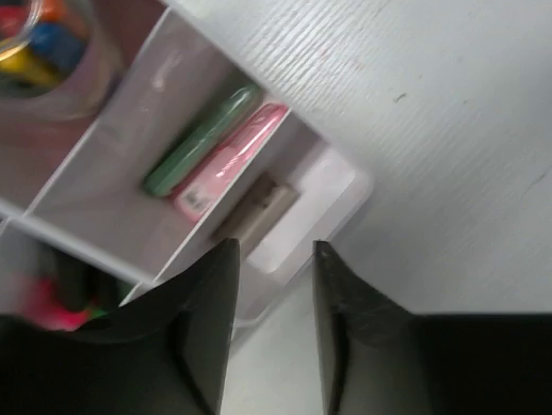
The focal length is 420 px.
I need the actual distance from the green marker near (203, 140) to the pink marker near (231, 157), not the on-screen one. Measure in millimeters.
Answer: 19 millimeters
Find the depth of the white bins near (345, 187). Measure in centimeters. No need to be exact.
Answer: 25 centimeters
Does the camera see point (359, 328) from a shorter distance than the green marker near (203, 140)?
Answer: yes
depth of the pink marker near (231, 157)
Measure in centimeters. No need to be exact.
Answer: 24 centimeters
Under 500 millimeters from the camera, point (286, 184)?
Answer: yes
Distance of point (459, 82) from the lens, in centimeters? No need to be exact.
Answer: 23 centimeters
